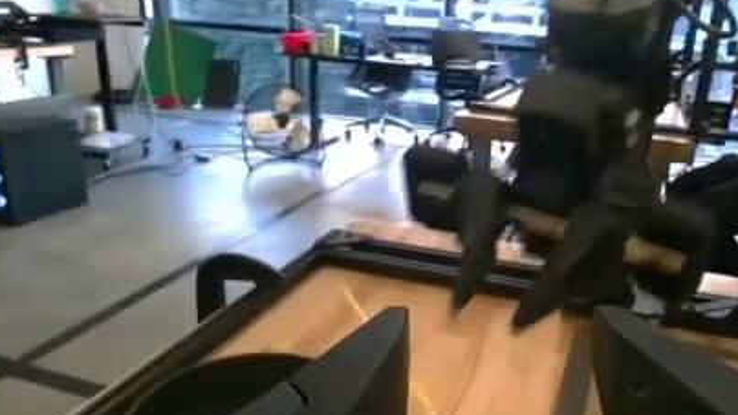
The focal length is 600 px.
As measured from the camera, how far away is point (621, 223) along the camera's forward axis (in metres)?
0.30

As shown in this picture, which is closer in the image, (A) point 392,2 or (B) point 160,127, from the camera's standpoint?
(A) point 392,2

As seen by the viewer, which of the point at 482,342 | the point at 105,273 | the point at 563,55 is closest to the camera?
the point at 563,55

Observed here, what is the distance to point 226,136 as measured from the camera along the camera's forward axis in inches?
197.99

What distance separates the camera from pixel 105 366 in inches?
82.34

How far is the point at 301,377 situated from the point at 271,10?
5.37 m

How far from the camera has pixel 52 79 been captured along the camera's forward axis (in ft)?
12.46

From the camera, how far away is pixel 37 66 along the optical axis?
373.0cm

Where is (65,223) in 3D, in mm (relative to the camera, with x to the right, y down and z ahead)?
(-1572, 92, 3335)

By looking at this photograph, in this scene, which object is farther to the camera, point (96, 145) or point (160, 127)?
point (160, 127)

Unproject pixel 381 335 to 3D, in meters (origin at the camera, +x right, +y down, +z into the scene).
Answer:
(0.002, 0.020, 0.091)

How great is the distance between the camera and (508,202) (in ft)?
1.15

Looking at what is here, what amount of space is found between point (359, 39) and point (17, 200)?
2561 mm

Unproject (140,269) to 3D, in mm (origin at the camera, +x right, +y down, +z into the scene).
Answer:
(-1018, 285, 2824)

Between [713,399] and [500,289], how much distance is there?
66.3 centimetres

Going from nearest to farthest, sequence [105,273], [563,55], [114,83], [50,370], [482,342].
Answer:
[563,55], [482,342], [50,370], [105,273], [114,83]

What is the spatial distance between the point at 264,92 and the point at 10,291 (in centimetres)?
269.6

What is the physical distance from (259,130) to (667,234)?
4537mm

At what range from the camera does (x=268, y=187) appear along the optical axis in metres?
4.05

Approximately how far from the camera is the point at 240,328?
639 millimetres

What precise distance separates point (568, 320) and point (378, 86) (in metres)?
4.17

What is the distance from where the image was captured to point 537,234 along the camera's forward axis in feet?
1.11

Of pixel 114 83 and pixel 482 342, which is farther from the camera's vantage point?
pixel 114 83
